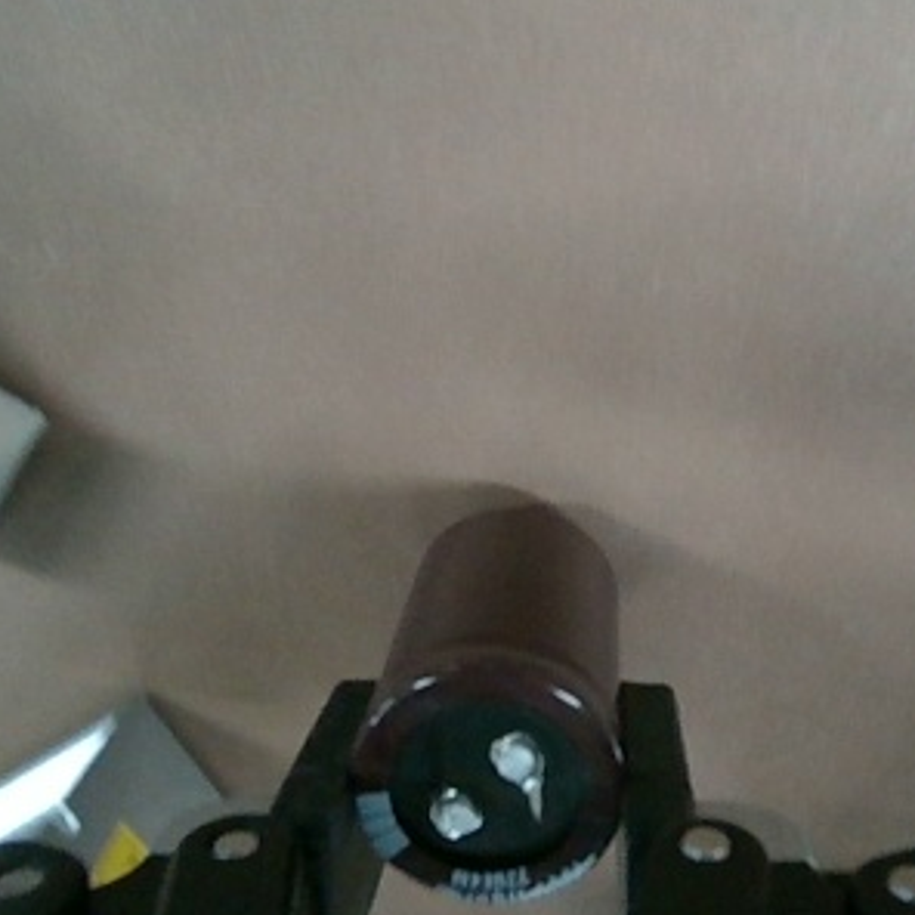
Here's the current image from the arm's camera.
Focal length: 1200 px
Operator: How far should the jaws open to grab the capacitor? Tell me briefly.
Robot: A grasp on the capacitor requires a jaw opening of about 0.027 meters.
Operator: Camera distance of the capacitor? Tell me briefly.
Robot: Measured from the camera, the capacitor is 0.126 meters away.
